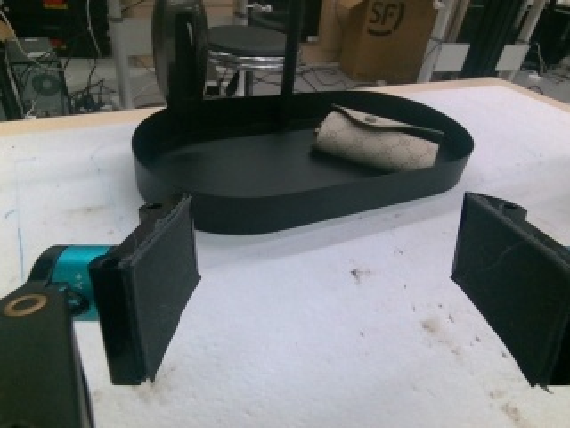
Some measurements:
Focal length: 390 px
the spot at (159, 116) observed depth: 32 centimeters.
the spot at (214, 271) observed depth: 22 centimeters.
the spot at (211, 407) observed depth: 16 centimeters.
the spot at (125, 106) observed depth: 175 centimeters.
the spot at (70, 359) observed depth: 5 centimeters.
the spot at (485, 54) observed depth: 134 centimeters.
